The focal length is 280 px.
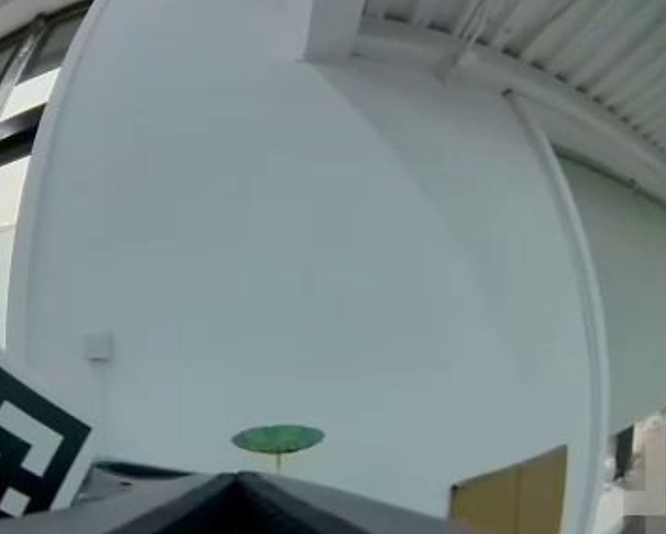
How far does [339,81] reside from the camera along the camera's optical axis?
1186 mm

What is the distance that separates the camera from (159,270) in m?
0.732

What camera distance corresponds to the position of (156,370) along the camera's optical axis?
25.11 inches

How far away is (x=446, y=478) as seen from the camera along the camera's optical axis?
0.770 meters

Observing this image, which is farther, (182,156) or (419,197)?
(419,197)

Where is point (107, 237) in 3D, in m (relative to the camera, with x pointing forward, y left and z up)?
(0.720, 0.696, 0.131)

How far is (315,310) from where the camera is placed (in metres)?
0.821

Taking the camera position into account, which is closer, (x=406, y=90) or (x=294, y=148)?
(x=294, y=148)

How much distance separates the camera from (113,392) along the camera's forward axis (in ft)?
1.896

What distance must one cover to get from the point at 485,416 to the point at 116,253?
4.329 ft

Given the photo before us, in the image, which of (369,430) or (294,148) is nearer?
(369,430)

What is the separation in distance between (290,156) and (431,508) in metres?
1.248

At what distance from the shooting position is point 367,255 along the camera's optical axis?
3.038ft

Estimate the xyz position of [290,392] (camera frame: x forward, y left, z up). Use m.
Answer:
(0.725, 0.104, -0.343)

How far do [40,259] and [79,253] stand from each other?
0.171 meters

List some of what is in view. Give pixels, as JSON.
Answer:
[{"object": "leaf plate", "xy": [277, 443]}]

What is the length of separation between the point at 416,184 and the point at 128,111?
113.1cm

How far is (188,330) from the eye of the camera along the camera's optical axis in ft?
2.295
